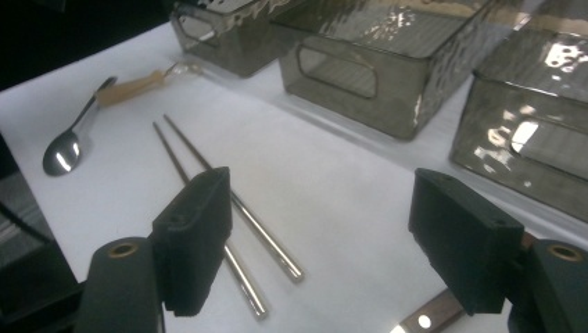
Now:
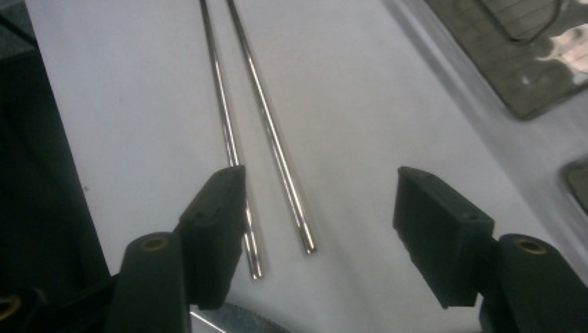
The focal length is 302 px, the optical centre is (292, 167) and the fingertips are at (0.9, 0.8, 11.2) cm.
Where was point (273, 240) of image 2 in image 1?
[267, 283]
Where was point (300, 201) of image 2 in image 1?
[278, 245]
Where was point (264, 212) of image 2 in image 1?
[253, 266]
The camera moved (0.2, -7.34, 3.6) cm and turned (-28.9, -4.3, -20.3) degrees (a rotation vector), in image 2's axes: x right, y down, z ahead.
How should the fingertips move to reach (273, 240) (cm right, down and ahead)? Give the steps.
Match in image 1: (267, 283)
Lens distortion: small
Corrected for the turn = (267, 283) rotated by (28.9, 4.3, 20.3) degrees = (280, 117)
Disparity in y = 117 - 240 = -123 px
Pixels from centre = 117 - 167 = -50 px
Depth = (focal length × move down - pixels from centre × move ahead) / disparity = (302 × (-7.34) - (-50) × 3.6) / (-123) = (-2216.68 - (-180)) / (-123) = -2036.68 / (-123) = 16.6 cm
Right of the camera = (x - centre x) × depth / focal length = (273 - 292) × 16.6 / 302 = -1.0 cm
Down from the camera = (y - centre y) × depth / focal length = (240 - 167) × 16.6 / 302 = 4.0 cm
From the fingertips = (right, down, depth) - fingertips = (-1.0, 4.0, 16.6) - (0.9, 0.8, 11.2) = (-1.9, 3.2, 5.4) cm
Is that point where the fingertips would close? no
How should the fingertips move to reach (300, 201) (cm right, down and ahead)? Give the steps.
Match in image 1: (278, 245)
Lens distortion: small
Corrected for the turn = (278, 245) rotated by (28.9, 4.3, 20.3) degrees = (302, 87)
Disparity in y = 87 - 201 = -114 px
Pixels from centre = 87 - 167 = -80 px
Depth = (focal length × move down - pixels from centre × move ahead) / disparity = (302 × (-7.34) - (-80) × 3.6) / (-114) = (-2216.68 - (-288)) / (-114) = -1928.68 / (-114) = 16.9 cm
Right of the camera = (x - centre x) × depth / focal length = (300 - 292) × 16.9 / 302 = 0.4 cm
Down from the camera = (y - centre y) × depth / focal length = (201 - 167) × 16.9 / 302 = 1.9 cm
From the fingertips = (right, down, depth) - fingertips = (0.4, 1.9, 16.9) - (0.9, 0.8, 11.2) = (-0.5, 1.1, 5.7) cm
Is that point where the fingertips would close? no
